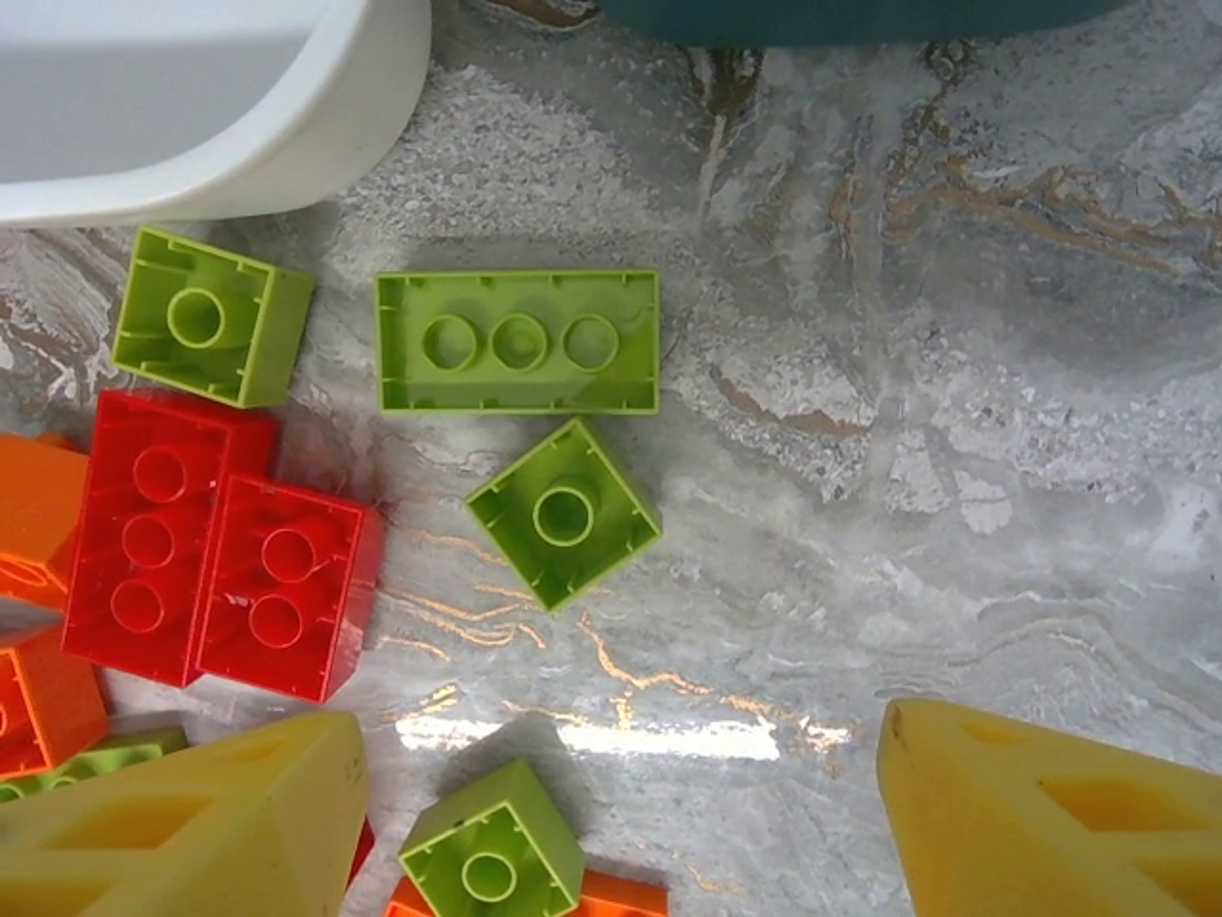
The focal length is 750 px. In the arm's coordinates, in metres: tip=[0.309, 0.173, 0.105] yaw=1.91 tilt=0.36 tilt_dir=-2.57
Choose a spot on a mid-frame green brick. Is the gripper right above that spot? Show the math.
Mid-frame green brick: pixel (564, 512)
Spot straight below the gripper: (651, 569)
Gap right in the image: about -0.018 m
Gap up in the image: about 0.017 m
Image right, in the arm's axes = (cos(yaw), sin(yaw)) = (cos(1.91), sin(1.91)) = (-0.333, 0.943)
Image up, in the arm's axes = (-sin(yaw), cos(yaw)) = (-0.943, -0.333)
Move = gap right * image right + gap up * image up = -0.018 * (-0.333, 0.943) + 0.017 * (-0.943, -0.333) = (-0.010, -0.023) m
New position = tip + move = (0.309, 0.173) + (-0.010, -0.023) = (0.299, 0.150) m
Distance to move = sqrt((-0.010)^2 + (-0.023)^2) = 0.025 m
Lined up (within 0.02 m)? 0.025 >= 0.02, so no
